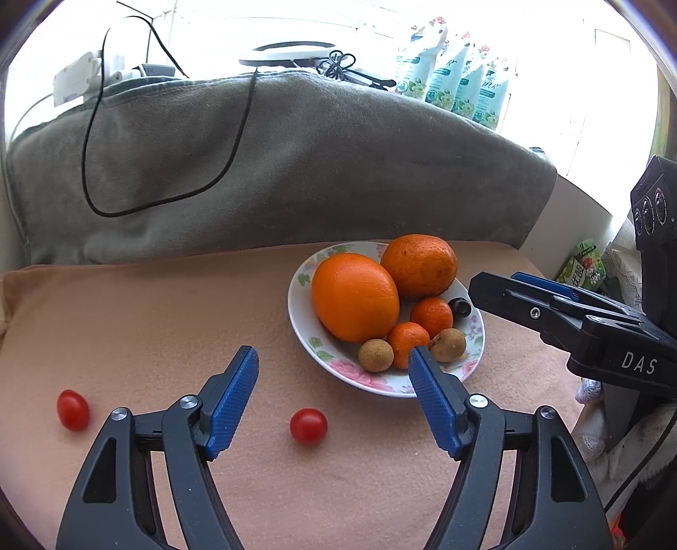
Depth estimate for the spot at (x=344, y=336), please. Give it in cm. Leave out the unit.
18.8
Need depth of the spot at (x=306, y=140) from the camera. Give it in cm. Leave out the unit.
20.1
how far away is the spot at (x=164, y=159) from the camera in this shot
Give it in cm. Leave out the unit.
17.6
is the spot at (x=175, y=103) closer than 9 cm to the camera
nope
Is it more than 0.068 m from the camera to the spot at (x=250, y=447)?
yep
